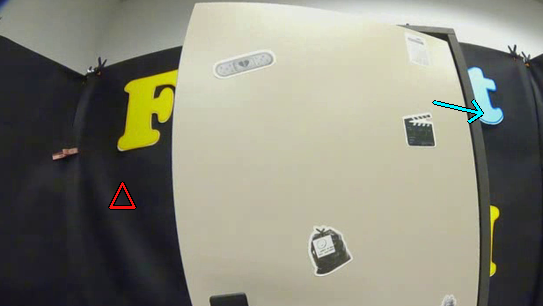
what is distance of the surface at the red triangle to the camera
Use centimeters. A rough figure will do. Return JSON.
{"answer_cm": 88}

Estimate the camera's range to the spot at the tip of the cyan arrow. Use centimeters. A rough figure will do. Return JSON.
{"answer_cm": 83}

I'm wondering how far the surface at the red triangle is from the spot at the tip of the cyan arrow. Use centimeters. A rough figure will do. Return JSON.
{"answer_cm": 128}

